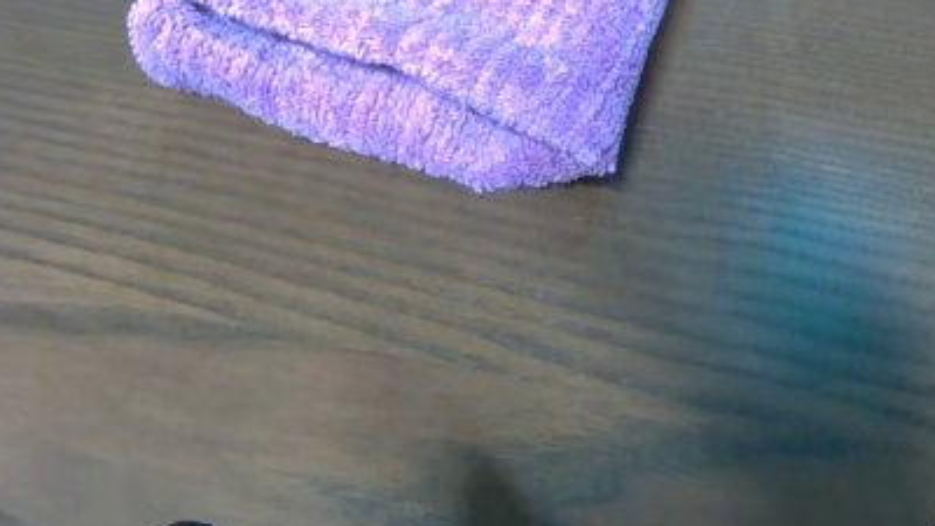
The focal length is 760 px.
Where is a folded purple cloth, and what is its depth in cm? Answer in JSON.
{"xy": [426, 5], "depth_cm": 21.4}
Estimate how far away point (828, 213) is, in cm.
20.8
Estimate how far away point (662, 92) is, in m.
0.231
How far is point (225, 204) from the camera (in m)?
0.220
